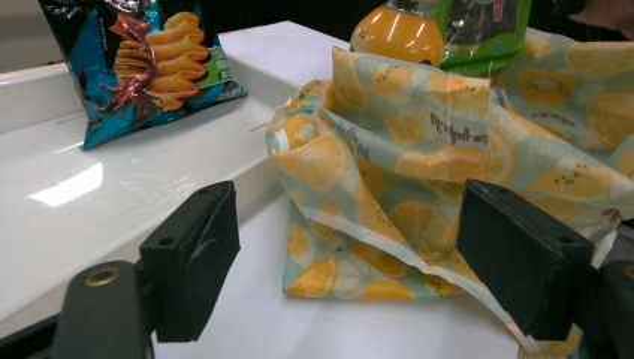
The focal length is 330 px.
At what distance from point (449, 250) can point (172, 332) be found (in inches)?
6.17

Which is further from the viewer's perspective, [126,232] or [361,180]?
[126,232]

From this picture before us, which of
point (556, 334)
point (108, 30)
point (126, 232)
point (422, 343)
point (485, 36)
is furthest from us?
point (485, 36)

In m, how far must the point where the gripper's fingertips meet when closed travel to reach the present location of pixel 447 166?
0.066

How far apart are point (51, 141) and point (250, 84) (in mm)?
190

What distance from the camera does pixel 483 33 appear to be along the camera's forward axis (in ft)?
0.889

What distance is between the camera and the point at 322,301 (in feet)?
0.635

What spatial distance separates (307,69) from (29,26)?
4.297 feet

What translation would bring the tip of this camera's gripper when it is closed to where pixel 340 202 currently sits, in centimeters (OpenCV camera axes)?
(0.3, 0.5, 6.6)

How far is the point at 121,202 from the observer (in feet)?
0.740

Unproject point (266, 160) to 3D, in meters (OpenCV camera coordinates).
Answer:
(-0.035, -0.013, 0.227)

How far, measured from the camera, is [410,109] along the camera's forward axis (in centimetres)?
16.7

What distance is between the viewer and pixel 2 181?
0.224 meters

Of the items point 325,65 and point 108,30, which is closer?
point 108,30

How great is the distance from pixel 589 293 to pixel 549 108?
297 millimetres

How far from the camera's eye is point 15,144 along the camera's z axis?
253mm

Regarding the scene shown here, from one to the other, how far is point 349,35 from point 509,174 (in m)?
1.375

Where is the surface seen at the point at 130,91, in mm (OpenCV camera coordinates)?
(-147, -69, 254)

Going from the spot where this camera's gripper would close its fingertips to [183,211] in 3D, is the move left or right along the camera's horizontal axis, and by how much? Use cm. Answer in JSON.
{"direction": "left", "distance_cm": 4.3}

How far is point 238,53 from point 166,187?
0.994 ft

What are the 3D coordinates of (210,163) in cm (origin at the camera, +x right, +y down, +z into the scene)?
(-9.0, -1.3, 27.1)

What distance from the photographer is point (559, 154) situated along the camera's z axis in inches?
5.20

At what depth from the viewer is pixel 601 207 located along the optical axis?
132 mm

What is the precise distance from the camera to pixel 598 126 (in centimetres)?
26.9

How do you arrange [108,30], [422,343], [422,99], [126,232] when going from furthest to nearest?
[108,30]
[126,232]
[422,343]
[422,99]

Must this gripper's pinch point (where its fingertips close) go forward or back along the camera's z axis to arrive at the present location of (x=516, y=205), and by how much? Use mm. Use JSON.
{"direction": "back", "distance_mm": 35}

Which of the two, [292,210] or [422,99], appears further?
[292,210]
